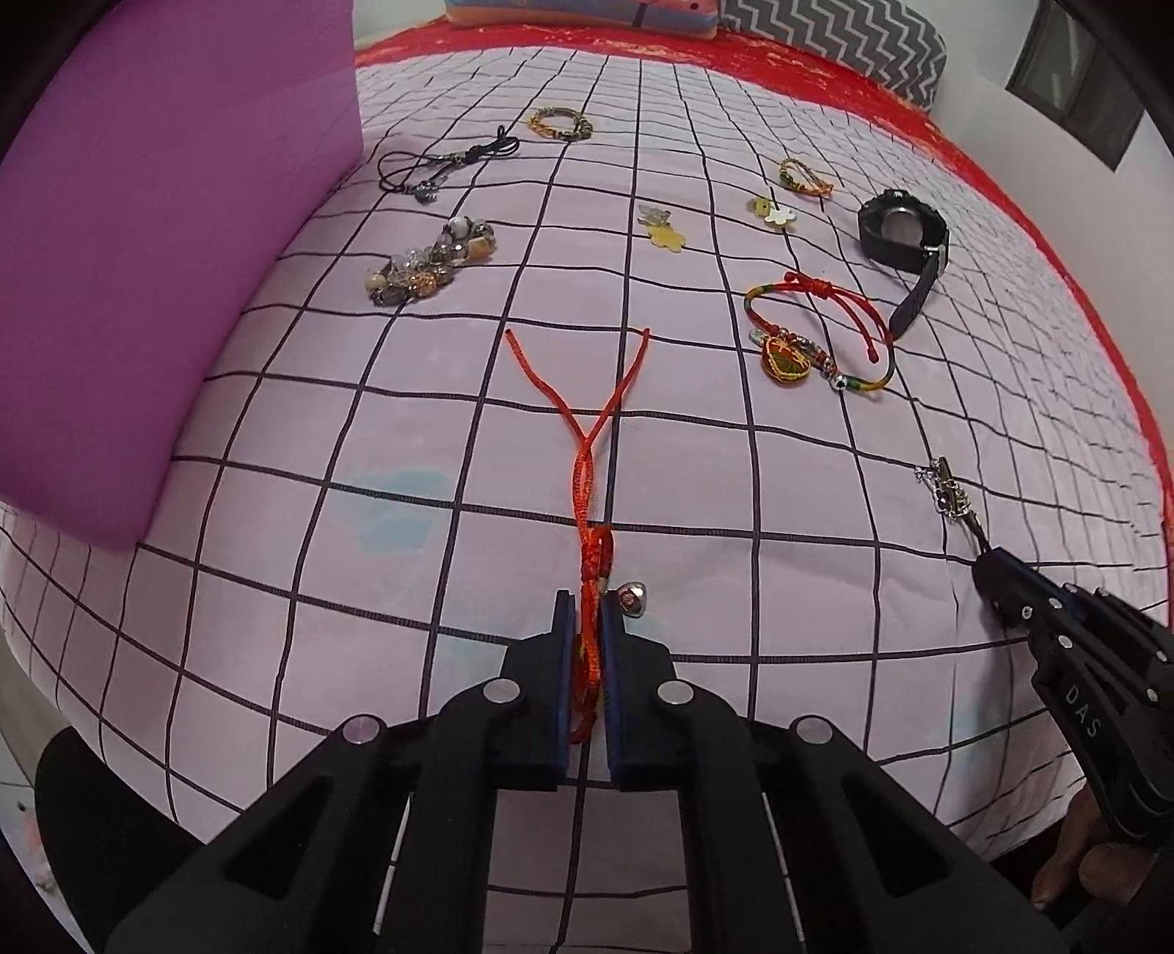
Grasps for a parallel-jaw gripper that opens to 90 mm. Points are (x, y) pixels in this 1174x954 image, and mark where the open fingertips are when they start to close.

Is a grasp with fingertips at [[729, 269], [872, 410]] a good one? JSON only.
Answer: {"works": false, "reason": "slips"}

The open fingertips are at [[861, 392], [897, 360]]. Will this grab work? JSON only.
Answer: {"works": true}

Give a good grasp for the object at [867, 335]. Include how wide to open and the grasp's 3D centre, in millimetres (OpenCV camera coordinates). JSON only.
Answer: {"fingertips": [[745, 340], [879, 347]], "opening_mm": 76, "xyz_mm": [99, -63, 166]}

